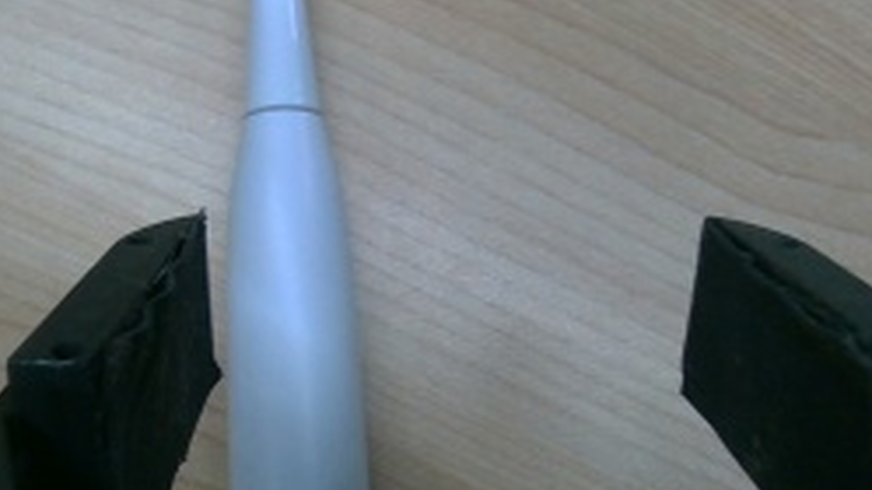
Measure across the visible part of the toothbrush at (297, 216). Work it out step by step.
Physical size ≈ 2.2 cm
Edge pixels: (228, 219), (340, 215)
Size in pixels = √((340 - 228)² + (219 - 215)²) = 112 px
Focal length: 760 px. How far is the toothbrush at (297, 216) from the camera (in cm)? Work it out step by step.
Distance = focal length · physical size / size in pixels = 760 · 2.2 / 112 = 14.9 cm
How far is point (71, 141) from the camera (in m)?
0.16
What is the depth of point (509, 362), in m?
0.15
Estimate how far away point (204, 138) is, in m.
0.16
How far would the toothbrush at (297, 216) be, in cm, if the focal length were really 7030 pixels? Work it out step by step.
Distance = focal length · physical size / size in pixels = 7030 · 2.2 / 112 = 138.1 cm
